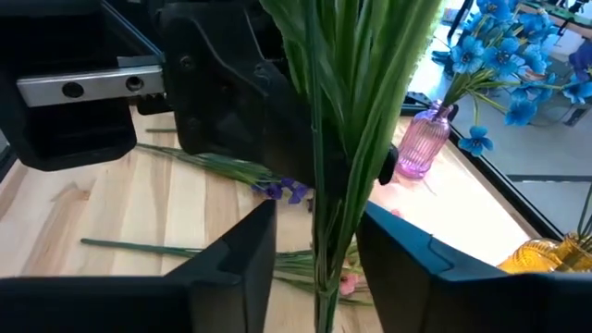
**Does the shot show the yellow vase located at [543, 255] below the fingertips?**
yes

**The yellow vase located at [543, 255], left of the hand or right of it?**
right

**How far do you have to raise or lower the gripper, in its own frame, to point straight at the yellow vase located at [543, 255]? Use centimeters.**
down 13.4 centimeters

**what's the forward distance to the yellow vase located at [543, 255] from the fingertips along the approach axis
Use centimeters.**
14.9 centimeters

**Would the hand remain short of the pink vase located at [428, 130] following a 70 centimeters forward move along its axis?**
no

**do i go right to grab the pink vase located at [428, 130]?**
yes

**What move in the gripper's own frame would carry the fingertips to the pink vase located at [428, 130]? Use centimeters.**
right 19.5 centimeters, down 5.9 centimeters, forward 35.2 centimeters

